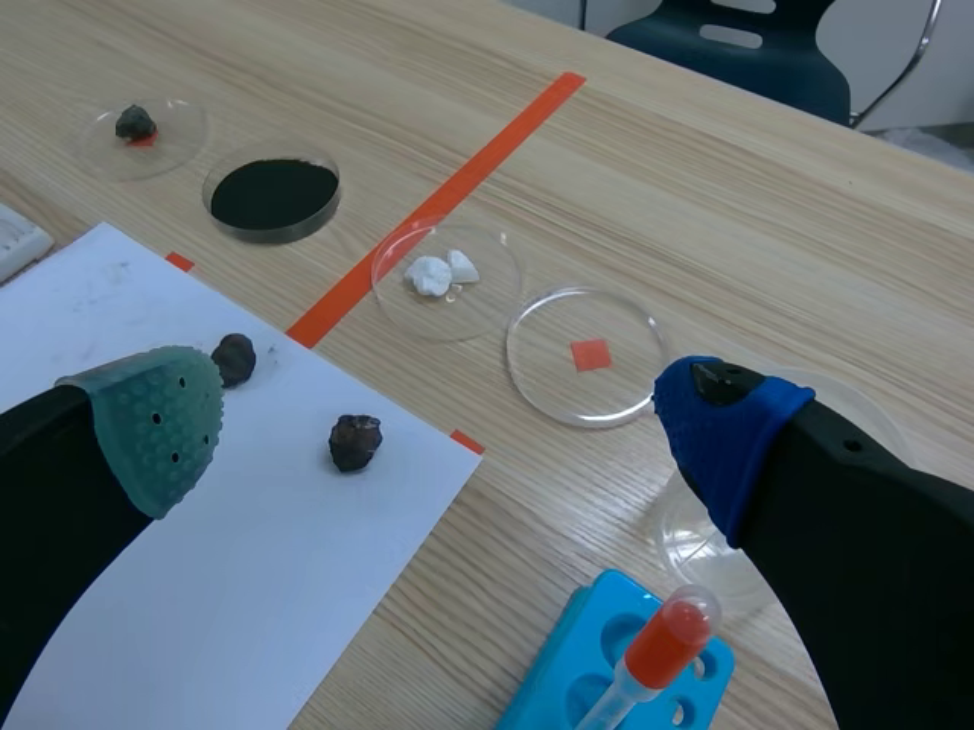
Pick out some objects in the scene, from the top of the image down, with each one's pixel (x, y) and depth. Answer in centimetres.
1. dark chair: [789, 67]; 98.6 cm
2. dark rock: [134, 123]; 41.9 cm
3. clear petri dish: [183, 126]; 43.7 cm
4. white plastic object: [927, 145]; 148.9 cm
5. clear petri dish: [270, 192]; 39.7 cm
6. black powder: [261, 195]; 39.6 cm
7. white plastic object: [23, 242]; 35.4 cm
8. white plastic object: [463, 269]; 35.7 cm
9. white chalk piece: [429, 276]; 35.1 cm
10. clear petri dish: [469, 311]; 35.4 cm
11. clear petri dish: [586, 356]; 33.9 cm
12. dark rock: [235, 356]; 31.2 cm
13. dark rock: [353, 440]; 28.8 cm
14. white plastic object: [691, 546]; 28.4 cm
15. clear petri dish: [693, 549]; 28.3 cm
16. white paper sheet: [230, 609]; 26.2 cm

